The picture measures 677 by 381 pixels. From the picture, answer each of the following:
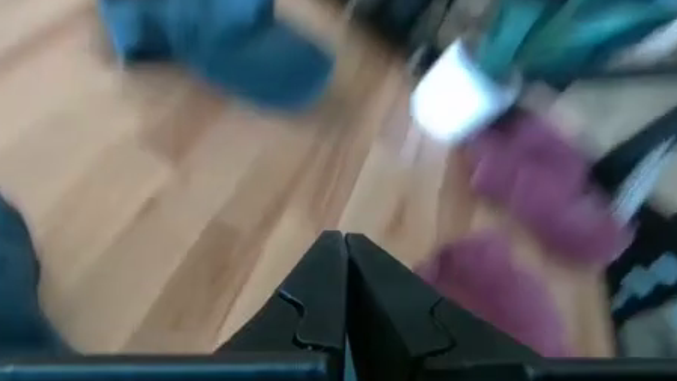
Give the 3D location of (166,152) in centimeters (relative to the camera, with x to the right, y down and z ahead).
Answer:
(-12.8, -2.8, 35.5)

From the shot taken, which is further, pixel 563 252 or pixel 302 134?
pixel 563 252

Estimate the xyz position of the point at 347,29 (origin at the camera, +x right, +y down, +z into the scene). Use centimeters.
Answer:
(1.0, -19.7, 59.2)

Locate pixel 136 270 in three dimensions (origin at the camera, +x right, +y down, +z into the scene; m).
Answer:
(-0.125, 0.049, 0.295)

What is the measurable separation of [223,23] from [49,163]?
18.3 cm

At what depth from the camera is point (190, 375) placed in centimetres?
3.5

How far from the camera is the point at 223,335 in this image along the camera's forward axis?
11.93 inches

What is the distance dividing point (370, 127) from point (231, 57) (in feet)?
0.531

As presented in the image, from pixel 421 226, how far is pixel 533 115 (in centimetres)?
26.1

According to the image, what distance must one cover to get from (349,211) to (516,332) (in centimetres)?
15.7

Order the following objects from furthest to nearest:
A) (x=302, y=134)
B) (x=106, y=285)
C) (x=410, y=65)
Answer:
1. (x=410, y=65)
2. (x=302, y=134)
3. (x=106, y=285)

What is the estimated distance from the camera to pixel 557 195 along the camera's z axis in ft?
1.779

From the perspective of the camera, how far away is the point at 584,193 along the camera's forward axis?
1.828ft

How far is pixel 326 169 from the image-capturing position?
1.428ft

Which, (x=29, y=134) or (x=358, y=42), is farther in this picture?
(x=358, y=42)

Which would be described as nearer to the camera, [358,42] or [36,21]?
[36,21]

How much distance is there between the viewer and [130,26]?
36.7 centimetres

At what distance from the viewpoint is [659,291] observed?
2.519 ft

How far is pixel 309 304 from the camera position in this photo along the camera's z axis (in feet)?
0.237

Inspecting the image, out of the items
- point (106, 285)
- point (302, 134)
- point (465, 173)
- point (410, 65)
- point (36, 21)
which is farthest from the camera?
point (410, 65)

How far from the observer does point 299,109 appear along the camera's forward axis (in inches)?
18.16

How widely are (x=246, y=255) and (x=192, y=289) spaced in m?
0.049

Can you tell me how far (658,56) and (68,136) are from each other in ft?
2.237
